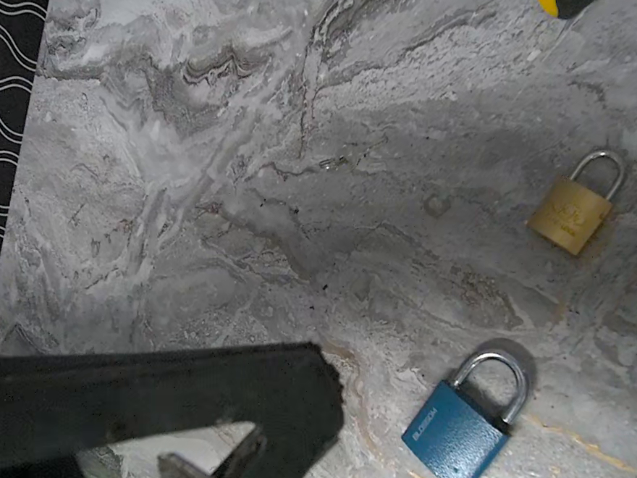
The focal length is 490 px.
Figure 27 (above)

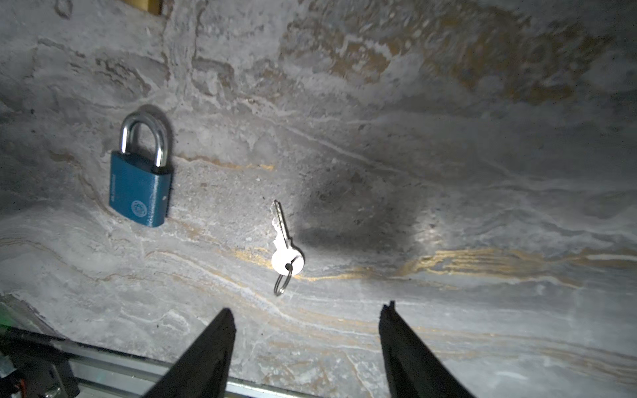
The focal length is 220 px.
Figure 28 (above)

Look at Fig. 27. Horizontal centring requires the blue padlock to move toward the left.
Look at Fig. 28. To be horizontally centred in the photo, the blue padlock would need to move right.
